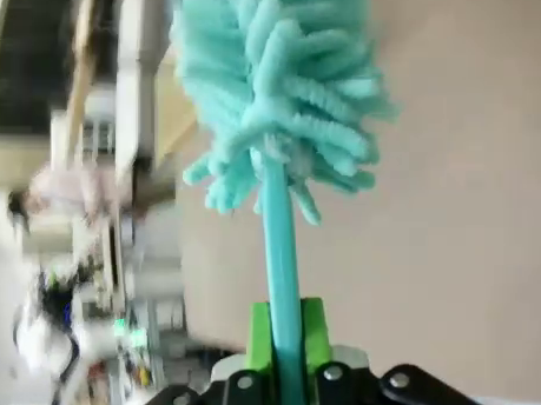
### How far into the scene is the spot at pixel column 417, row 396, counting from the camera? (in cm)
about 9.1 cm

### I need to know: is the spot at pixel column 469, row 204 over 78 cm from the camera? Reply YES or NO.
NO

### How far apart, point to point, are the spot at pixel column 460, row 346 and the spot at pixel column 446, row 324? (in cm)
about 3.4 cm

### How far is the spot at pixel column 446, row 324 from me, looking through this camera? (in cm)
about 47.9 cm

